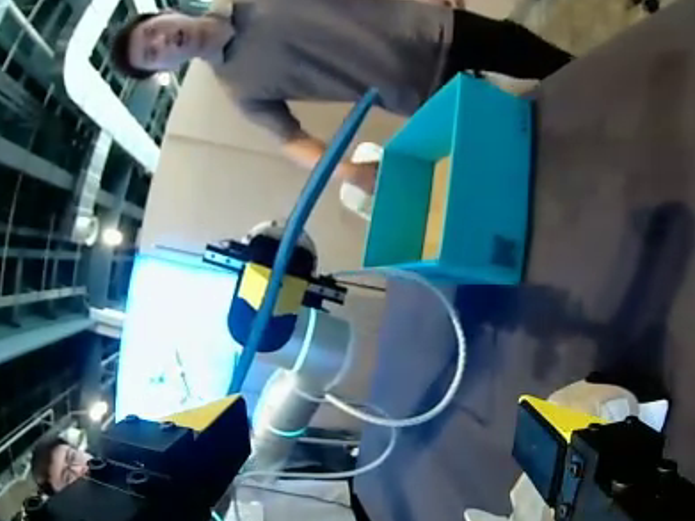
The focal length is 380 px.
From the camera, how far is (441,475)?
0.582 m

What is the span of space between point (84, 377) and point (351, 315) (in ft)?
18.763

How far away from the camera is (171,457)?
71 millimetres

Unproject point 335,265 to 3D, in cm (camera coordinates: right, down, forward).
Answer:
(-7.3, 3.1, 220.8)

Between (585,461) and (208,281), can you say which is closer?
(585,461)

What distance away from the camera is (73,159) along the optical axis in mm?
4126

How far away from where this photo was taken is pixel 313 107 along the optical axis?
2.109 meters

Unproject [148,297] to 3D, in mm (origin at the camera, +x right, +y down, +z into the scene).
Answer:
(-1055, 190, 1775)

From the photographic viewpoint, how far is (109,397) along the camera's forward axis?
17.208 feet

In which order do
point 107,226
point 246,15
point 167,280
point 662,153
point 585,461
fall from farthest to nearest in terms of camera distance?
point 107,226
point 167,280
point 246,15
point 662,153
point 585,461

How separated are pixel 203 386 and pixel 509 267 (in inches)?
69.12

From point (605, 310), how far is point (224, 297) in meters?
1.819

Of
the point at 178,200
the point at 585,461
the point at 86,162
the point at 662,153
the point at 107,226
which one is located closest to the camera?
the point at 585,461

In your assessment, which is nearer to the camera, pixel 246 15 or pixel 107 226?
pixel 246 15

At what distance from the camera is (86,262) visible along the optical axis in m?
5.165

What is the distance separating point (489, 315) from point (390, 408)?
17.34 inches

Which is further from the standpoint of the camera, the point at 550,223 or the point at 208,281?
the point at 208,281

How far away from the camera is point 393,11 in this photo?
800 mm

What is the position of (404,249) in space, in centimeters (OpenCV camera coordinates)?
(12.9, -2.4, 84.4)

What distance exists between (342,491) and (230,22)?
1.378 meters

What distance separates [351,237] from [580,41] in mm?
1679

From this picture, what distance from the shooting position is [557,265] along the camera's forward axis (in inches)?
16.97

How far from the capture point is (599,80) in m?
0.376
